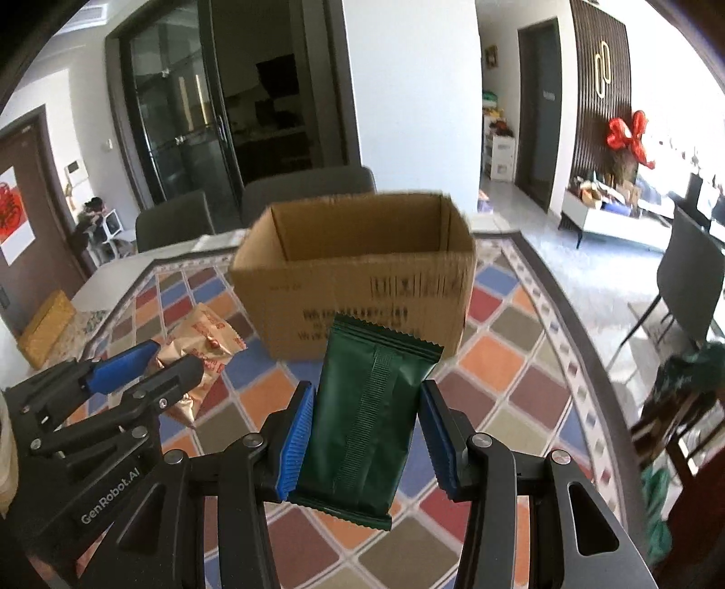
**I'd like the distance from the camera to the spot at (283, 288).
[A] 5 centimeters
[B] 12 centimeters
[C] 54 centimeters
[D] 25 centimeters**
D

**Find the distance between the spot at (180, 310) and the camera.
[A] 96 centimeters
[B] 45 centimeters**
B

**How much distance separates the camera from the spot at (367, 544)?
[A] 28 centimeters
[B] 18 centimeters
[C] 42 centimeters**
B

